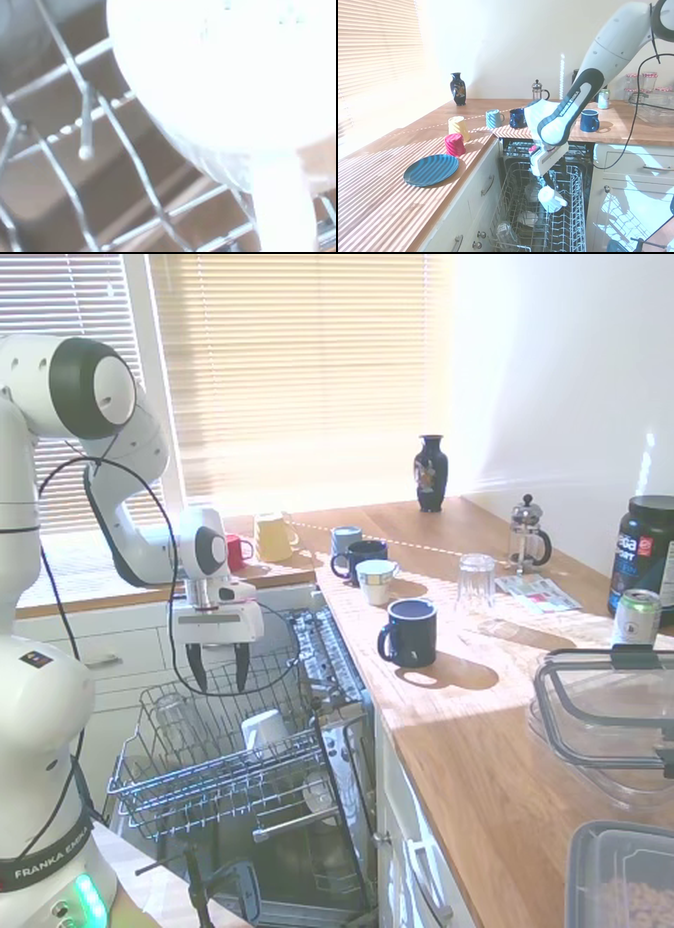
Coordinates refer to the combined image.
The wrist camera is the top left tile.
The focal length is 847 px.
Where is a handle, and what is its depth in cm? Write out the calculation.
Location: (287, 235)
Endpoints: (257, 231), (315, 223)
Span in pixels = √((315 − 257)² + (231 − 223)²) = 59 px
Physical span ≈ 1.8 cm
Distance from the camera = focal length × physical span ÷ span in pixels = 847 × 1.8 ÷ 59 = 25.8 cm
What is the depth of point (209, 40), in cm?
24.6
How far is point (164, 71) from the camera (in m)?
0.250
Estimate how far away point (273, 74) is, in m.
0.240
